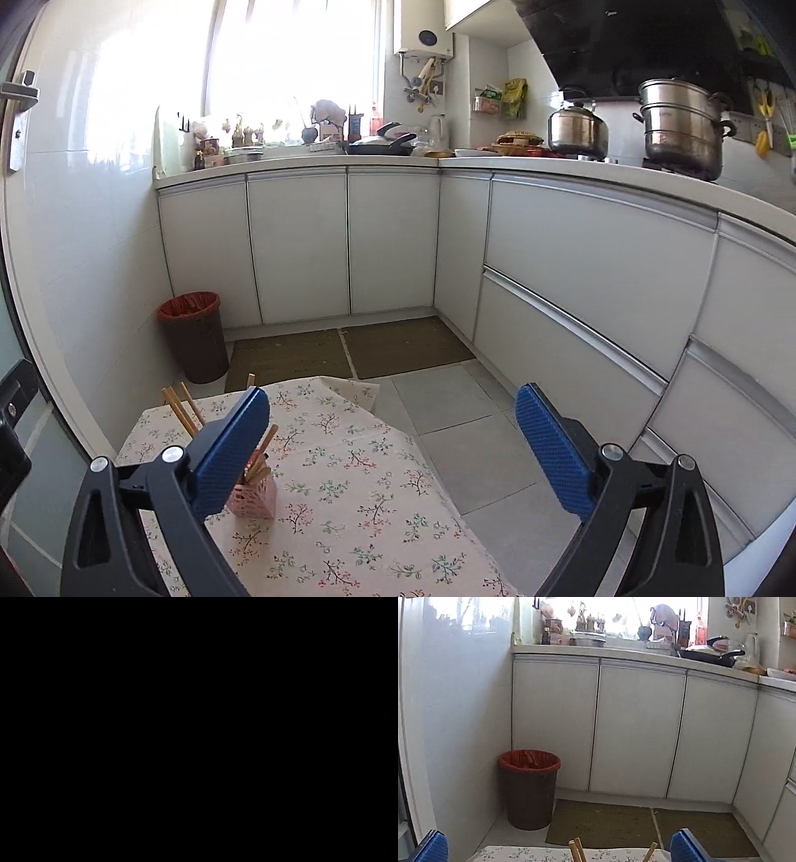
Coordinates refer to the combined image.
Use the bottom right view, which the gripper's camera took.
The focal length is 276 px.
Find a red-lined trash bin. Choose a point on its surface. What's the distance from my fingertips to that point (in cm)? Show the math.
Where the fingertips would meet: pixel (560, 829), depth ≈ 13.1 cm
Red-lined trash bin: pixel (529, 788), depth ≈ 109.2 cm
Forward = object depth − fingertip depth = 109.2 − 13.1 = 96.1 cm
Right of the fingertips ≈ -12.9 cm
Down from the fingertips ≈ 8.8 cm
Total distance = √(forward² + right² + down²) = √(96.1² + (-12.9)² + 8.8²) = 97.4 cm
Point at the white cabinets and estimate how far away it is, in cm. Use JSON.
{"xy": [641, 733], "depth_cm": 123.1}
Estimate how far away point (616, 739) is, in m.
1.259
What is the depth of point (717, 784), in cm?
125.5
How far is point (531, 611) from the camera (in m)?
1.324
